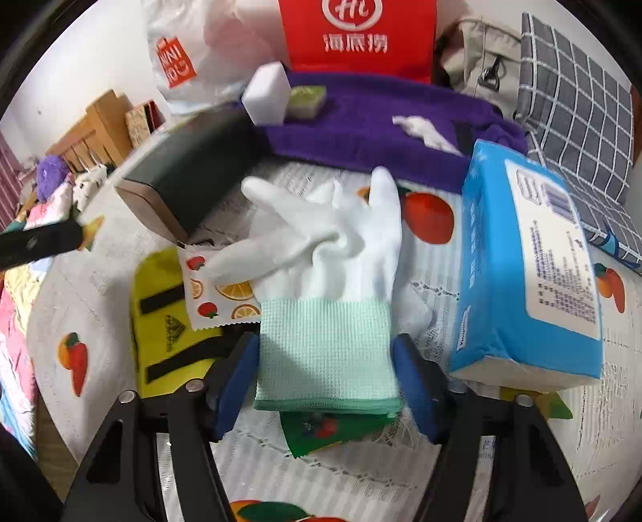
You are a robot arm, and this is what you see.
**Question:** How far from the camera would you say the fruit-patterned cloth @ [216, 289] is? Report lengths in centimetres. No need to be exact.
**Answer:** 12 cm

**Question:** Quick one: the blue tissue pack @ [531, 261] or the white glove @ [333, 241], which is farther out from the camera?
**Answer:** The white glove

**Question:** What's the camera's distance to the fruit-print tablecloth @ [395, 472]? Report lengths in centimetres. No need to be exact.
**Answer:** 9 cm

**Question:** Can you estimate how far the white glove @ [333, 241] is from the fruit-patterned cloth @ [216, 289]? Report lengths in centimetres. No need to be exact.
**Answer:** 7 cm

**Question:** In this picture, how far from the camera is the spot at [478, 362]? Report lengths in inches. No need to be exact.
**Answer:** 3 in

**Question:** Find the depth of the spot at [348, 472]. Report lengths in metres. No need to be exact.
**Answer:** 0.09 m

